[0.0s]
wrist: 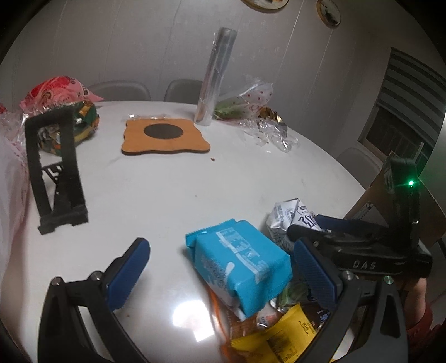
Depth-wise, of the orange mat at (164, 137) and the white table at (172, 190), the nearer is the white table.
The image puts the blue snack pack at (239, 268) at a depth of 0.13 m.
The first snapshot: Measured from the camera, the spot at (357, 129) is 1.47 m away.
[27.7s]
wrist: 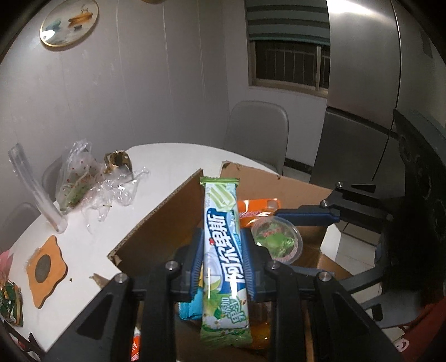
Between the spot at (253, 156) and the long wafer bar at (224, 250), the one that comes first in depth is the long wafer bar at (224, 250).
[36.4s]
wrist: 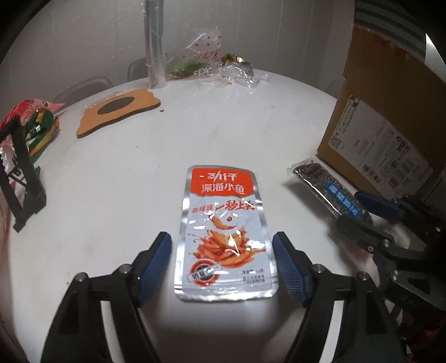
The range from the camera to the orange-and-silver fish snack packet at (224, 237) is 0.12 m.
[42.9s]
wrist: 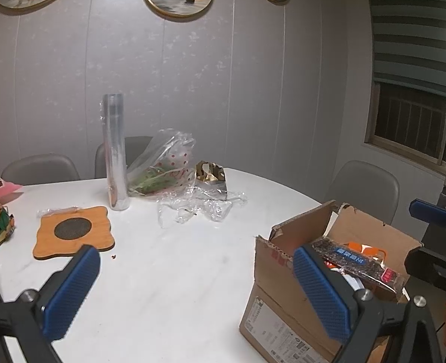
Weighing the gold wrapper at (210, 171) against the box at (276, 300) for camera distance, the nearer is the box.
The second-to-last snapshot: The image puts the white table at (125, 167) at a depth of 0.18 m.
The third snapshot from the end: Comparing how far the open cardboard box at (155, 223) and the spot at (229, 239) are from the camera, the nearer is the spot at (229, 239).
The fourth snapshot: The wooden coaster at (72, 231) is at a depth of 0.42 m.
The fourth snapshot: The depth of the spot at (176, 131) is 0.66 m.
